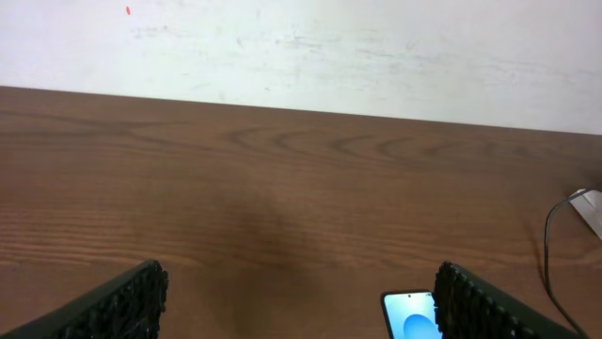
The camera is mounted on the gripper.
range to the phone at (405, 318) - 38 centimetres
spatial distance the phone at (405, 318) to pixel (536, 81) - 58 centimetres
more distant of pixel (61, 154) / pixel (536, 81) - pixel (536, 81)
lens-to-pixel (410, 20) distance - 53 centimetres
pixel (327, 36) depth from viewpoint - 54 centimetres
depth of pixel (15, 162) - 46 centimetres
